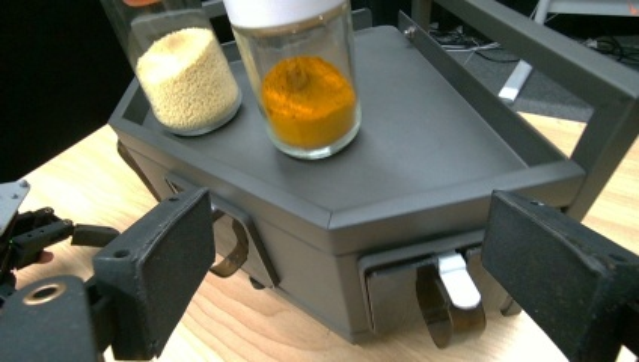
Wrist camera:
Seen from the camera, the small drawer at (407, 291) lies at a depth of 15.7 centimetres.
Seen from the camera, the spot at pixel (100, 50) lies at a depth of 73.0 centimetres.
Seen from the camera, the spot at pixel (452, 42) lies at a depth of 186.8 centimetres.
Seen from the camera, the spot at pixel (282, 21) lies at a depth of 15.5 centimetres.
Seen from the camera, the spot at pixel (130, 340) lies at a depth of 6.4 centimetres.
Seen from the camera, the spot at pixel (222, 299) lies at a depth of 26.7 centimetres.
